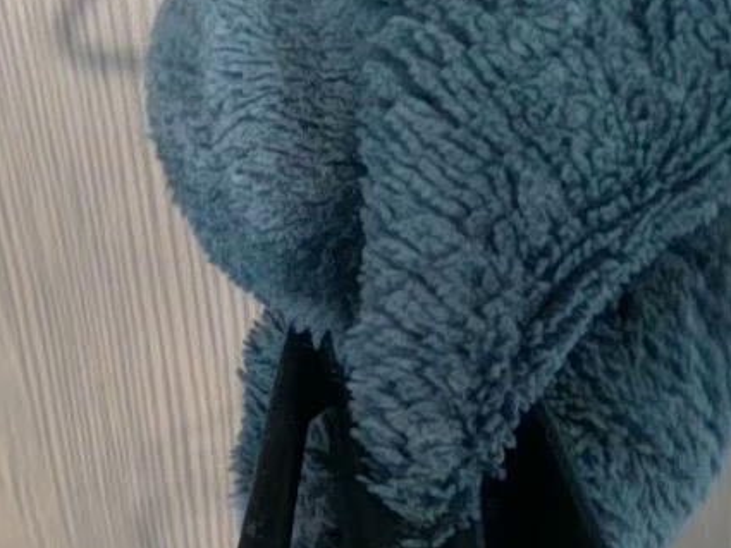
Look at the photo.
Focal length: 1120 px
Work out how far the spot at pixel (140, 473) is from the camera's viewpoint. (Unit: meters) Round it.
0.49
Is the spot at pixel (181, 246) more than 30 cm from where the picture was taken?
Yes.
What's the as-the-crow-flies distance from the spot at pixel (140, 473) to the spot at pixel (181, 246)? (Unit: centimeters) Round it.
12
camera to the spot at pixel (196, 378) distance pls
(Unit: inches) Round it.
18
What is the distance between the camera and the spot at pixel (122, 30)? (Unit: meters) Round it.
0.40
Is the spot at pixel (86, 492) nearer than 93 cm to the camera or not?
Yes.
